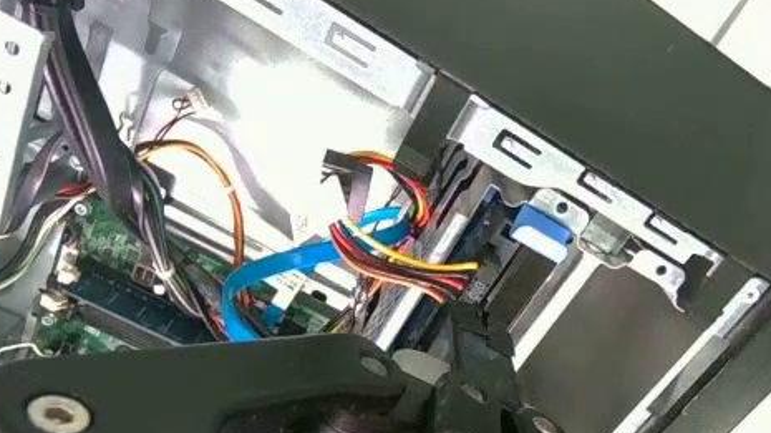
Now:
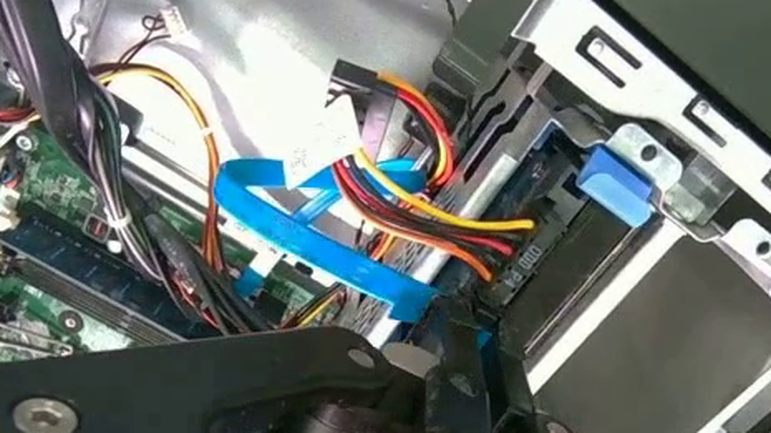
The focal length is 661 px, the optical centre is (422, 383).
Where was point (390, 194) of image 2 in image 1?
[373, 250]
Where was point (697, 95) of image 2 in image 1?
[585, 169]
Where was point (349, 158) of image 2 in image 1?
[339, 222]
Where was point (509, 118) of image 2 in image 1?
[468, 175]
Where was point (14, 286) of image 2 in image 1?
[76, 327]
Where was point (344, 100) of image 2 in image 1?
[333, 179]
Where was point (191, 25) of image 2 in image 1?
[212, 102]
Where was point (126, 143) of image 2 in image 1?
[164, 202]
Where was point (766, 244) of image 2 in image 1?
[663, 267]
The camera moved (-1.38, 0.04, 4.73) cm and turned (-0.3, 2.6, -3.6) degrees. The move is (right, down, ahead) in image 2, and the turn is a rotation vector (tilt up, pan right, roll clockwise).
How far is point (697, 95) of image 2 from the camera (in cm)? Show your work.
Same point in image 1: (585, 169)
Lens distortion: small
Without the rotation = (585, 169) rotated by (0.3, -2.6, 3.6) degrees = (567, 177)
Disparity in x = 567 - 697 = -130 px
Pixels from centre = 567 - 422 = 145 px
Depth = (focal length * move right - pixels from centre * move ahead) / disparity = (661 * (-1.38) - 145 * 4.73) / (-130) = (-912.18 - 685.85) / (-130) = -1598.03 / (-130) = 12.3 cm
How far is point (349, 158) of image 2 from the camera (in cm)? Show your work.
Same point in image 1: (339, 222)
Lens distortion: small
Without the rotation = (339, 222) rotated by (0.3, -2.6, 3.6) degrees = (319, 211)
Disparity in y = 211 - 158 = 53 px
Pixels from centre = 211 - 383 = -172 px
Depth = (focal length * move down - pixels from centre * move ahead) / disparity = (661 * 0.04 - (-172) * 4.73) / 53 = (26.44 - (-813.56)) / 53 = 840 / 53 = 15.8 cm
